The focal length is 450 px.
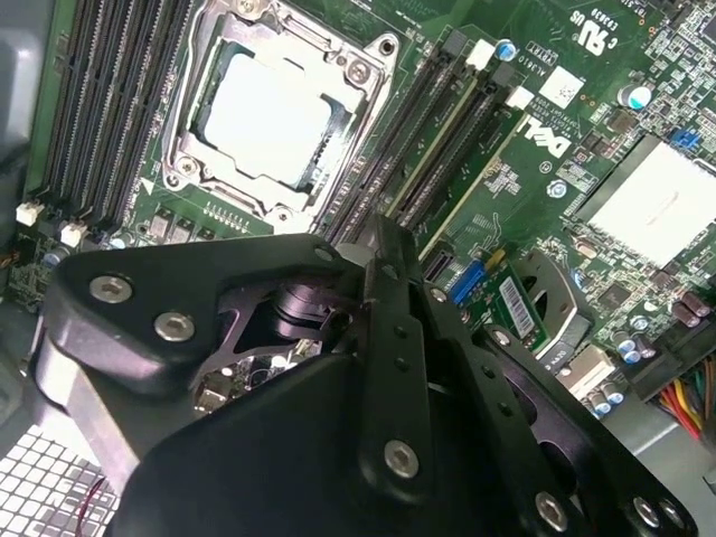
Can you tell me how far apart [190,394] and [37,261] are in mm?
208

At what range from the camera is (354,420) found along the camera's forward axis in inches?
2.79

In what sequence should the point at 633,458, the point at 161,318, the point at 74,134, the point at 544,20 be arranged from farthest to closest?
the point at 74,134, the point at 544,20, the point at 633,458, the point at 161,318

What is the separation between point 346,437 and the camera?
0.069 meters

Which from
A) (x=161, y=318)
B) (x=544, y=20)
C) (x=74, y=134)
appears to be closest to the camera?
(x=161, y=318)

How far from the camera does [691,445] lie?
206 millimetres

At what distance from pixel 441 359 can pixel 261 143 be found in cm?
12.1

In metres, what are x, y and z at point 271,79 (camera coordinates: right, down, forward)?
(-0.033, -0.071, 0.170)

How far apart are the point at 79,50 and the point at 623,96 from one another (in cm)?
21.4

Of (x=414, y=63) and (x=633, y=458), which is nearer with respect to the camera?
(x=633, y=458)

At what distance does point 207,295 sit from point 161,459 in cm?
3.3

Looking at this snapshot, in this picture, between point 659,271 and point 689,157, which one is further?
point 659,271

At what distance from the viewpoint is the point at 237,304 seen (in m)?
0.096

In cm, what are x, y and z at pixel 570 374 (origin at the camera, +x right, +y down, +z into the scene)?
(11.2, 5.7, 23.0)

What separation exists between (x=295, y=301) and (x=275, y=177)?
93mm

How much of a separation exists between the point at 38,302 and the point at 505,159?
25.1 centimetres

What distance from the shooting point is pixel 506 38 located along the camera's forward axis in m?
0.164

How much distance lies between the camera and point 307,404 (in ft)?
0.244

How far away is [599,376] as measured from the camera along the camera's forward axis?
0.731 feet

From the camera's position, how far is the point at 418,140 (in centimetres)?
18.3

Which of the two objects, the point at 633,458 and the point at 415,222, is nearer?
the point at 633,458

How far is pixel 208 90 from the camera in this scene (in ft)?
0.576

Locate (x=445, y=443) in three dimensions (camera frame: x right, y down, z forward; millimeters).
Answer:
(16, 33, 81)
